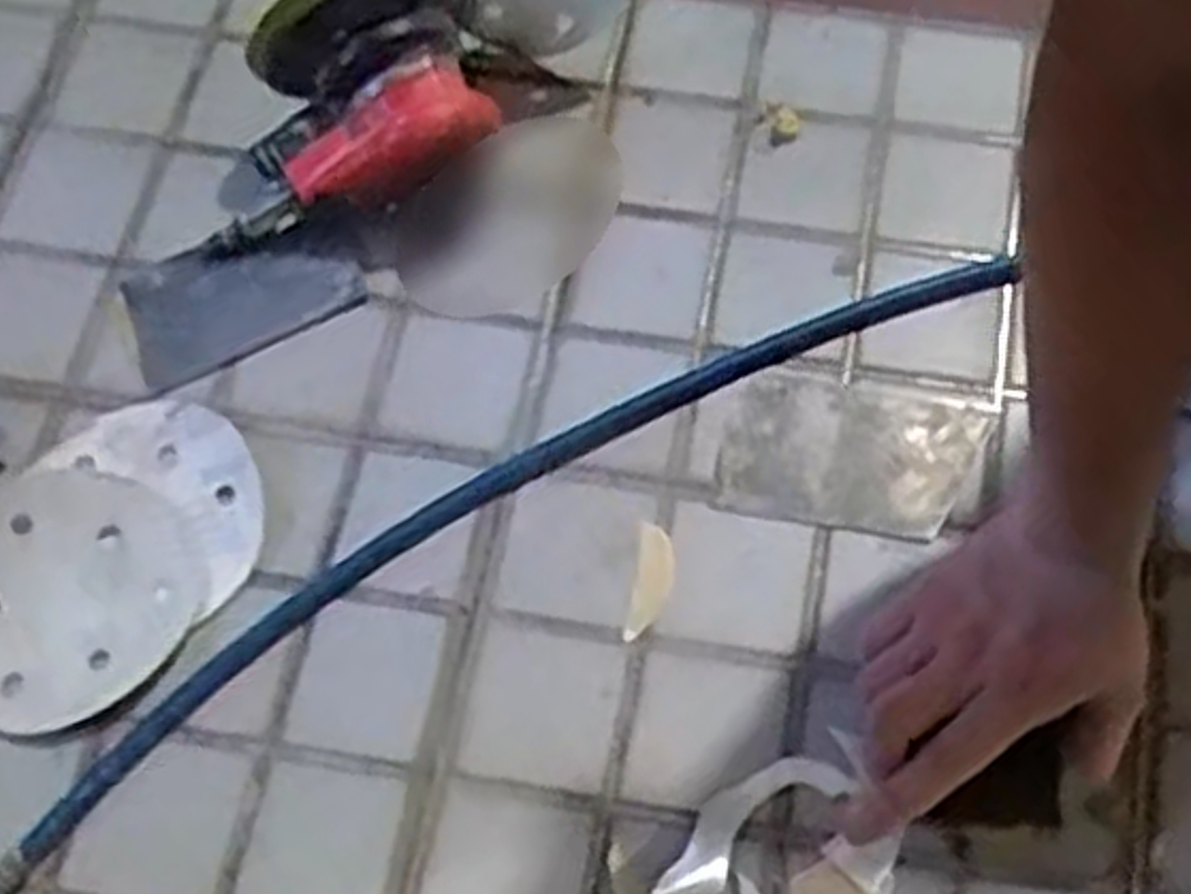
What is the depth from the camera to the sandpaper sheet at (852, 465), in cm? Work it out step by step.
Opposite edges: (707, 405), (985, 447)
Physical size across the line of sight ≈ 13.5 cm
Size in pixels = √((985 − 707)² + (447 − 405)²) = 281 px
Focal length ≈ 1430 px
Depth = focal length × physical size ÷ size in pixels = 1430 × 13.5 ÷ 281 = 68.7 cm
